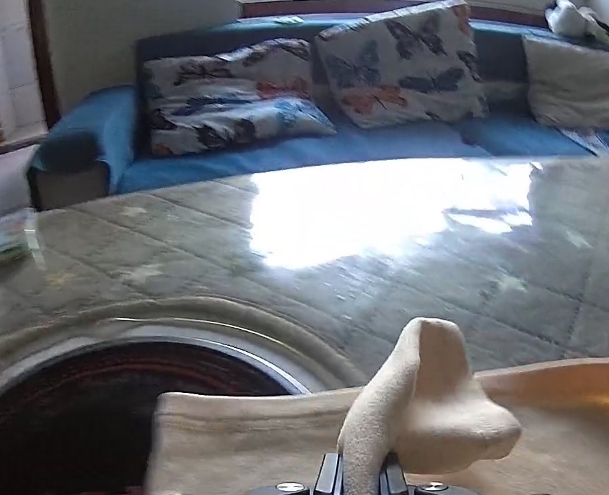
Query: Which is the far one, the spot at pixel (39,215) or the quilted grey table cover near (425,249)?
Result: The spot at pixel (39,215) is the farther one.
Query: Estimate the distance from the camera to the cream-coloured garment near (573,430). Answer in mm.
Result: Maybe 197 mm.
Query: The spot at pixel (207,371) nearer to the lens than the spot at pixel (239,139)? Return a boolean.
Result: True
Query: I'd like to know the distance between the cream-coloured garment near (573,430) and the quilted grey table cover near (425,249). Answer in mm.
Result: Roughly 179 mm in a straight line.
